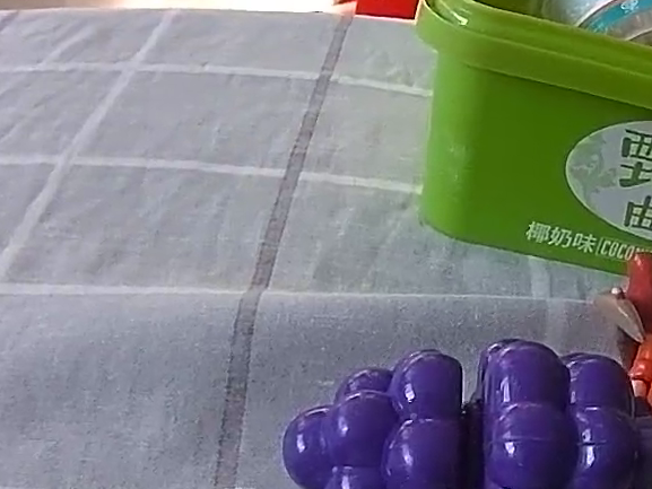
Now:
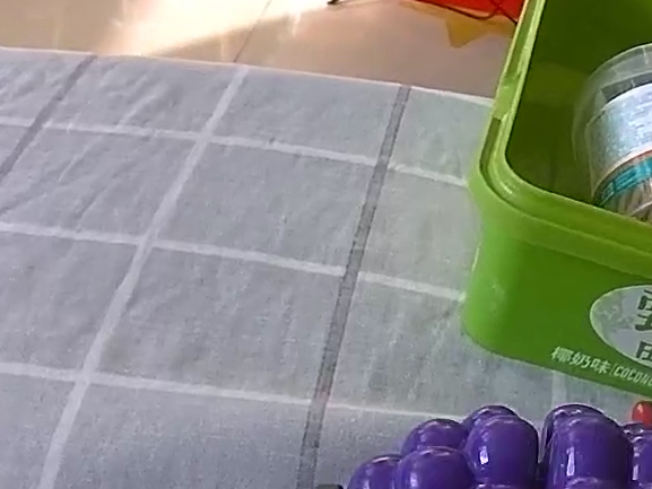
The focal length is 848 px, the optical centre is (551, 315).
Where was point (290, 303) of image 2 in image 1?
[224, 204]
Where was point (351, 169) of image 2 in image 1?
[291, 84]
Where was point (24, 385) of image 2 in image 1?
out of view
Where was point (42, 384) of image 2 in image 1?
out of view
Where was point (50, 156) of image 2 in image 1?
out of view
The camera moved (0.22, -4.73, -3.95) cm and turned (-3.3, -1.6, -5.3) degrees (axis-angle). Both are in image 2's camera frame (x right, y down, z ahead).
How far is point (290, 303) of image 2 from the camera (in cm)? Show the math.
In image 1: (224, 204)
Lens distortion: too large to triangulate
Depth: about 25.9 cm
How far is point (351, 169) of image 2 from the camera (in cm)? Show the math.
In image 1: (291, 84)
Lens distortion: too large to triangulate
Depth: about 30.9 cm
